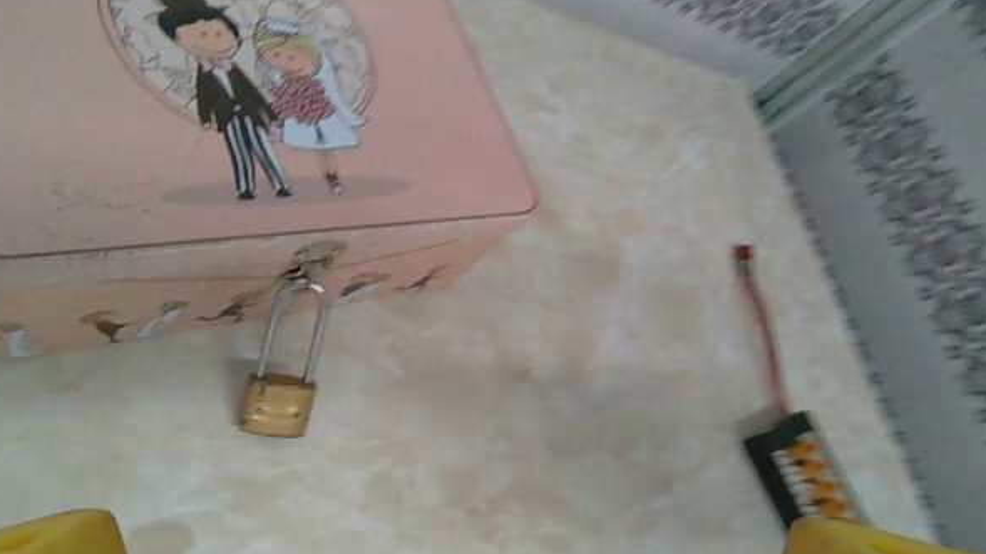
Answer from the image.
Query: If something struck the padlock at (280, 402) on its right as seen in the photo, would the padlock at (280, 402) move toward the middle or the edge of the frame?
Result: the edge
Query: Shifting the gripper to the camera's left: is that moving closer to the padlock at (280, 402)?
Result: yes
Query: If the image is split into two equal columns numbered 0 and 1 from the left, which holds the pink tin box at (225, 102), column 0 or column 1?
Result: column 0
